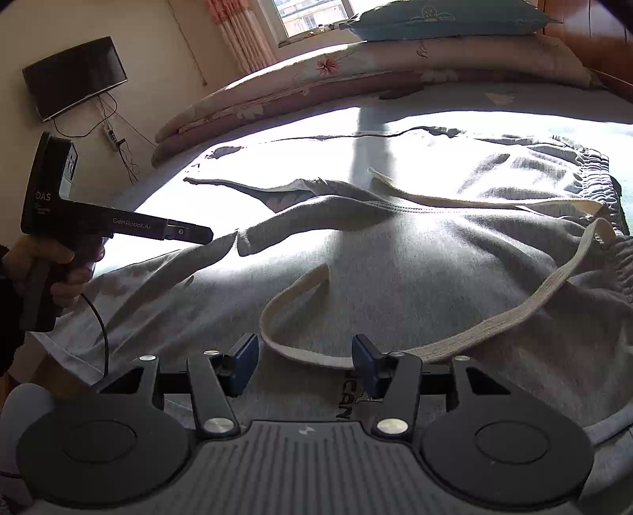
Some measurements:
point column 343, row 162 distance from lens	400 mm
farther of point column 94, row 336 and point column 421, row 302	Point column 94, row 336
depth to point column 370, row 319	186 mm
